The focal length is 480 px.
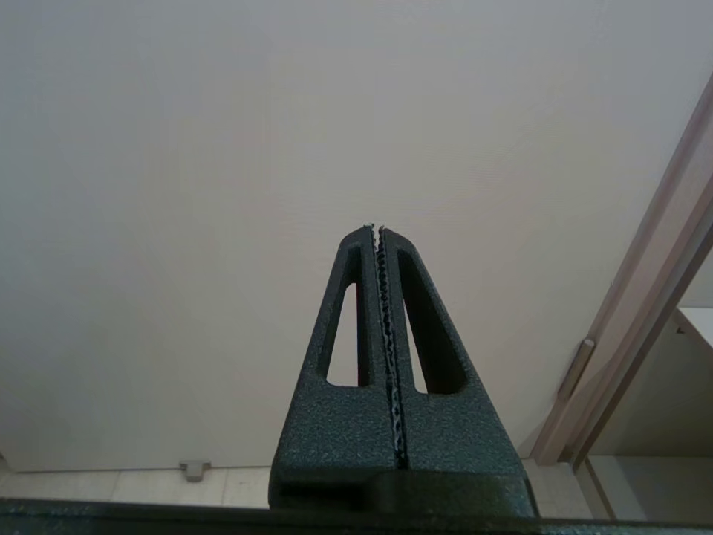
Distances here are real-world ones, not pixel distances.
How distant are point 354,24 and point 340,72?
4.4 centimetres

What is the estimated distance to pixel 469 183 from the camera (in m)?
0.534

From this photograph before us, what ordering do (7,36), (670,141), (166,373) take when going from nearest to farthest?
(7,36), (670,141), (166,373)

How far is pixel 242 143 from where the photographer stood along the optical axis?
0.488 metres

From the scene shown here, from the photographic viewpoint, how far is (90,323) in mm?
615

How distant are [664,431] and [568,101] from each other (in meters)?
0.609

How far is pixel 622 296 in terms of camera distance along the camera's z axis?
64.4 centimetres

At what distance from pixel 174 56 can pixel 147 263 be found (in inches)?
9.77

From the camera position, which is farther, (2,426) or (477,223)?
(2,426)

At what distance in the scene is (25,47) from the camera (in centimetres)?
41.6

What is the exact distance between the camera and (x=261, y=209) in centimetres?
53.5

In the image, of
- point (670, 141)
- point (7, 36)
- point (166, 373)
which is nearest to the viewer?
point (7, 36)

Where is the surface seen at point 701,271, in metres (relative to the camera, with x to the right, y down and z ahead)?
(0.424, 0.005, 0.608)

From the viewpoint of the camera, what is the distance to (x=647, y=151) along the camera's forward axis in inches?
20.79

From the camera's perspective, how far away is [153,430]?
2.493 ft

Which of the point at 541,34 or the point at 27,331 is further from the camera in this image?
the point at 27,331

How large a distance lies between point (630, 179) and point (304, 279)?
1.286 feet

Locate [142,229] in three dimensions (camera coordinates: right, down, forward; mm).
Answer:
(-249, -44, 537)

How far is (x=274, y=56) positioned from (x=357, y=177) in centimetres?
15.0

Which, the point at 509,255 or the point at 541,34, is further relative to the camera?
the point at 509,255

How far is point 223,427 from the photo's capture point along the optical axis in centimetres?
76.7

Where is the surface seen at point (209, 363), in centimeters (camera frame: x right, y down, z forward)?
(-21.5, 13.9, 67.7)

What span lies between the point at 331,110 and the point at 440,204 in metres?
0.165
